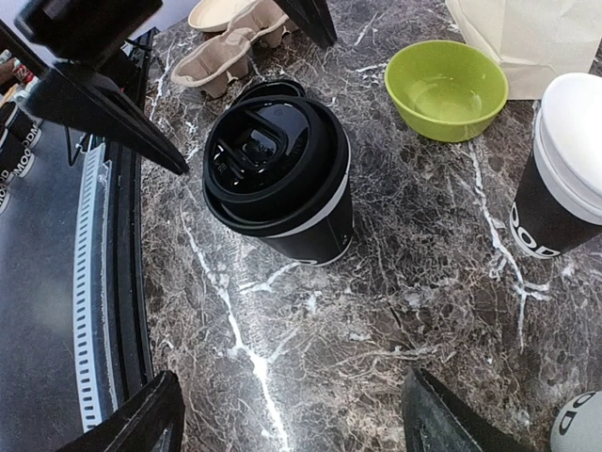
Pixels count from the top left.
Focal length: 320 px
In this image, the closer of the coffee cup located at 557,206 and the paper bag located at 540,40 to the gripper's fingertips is the coffee cup.
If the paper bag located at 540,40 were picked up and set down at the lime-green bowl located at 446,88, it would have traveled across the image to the left.
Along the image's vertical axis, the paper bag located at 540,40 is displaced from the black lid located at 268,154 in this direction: up.
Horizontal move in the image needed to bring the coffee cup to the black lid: left.
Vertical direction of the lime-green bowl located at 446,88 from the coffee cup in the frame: up
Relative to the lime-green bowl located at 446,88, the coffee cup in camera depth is closer.
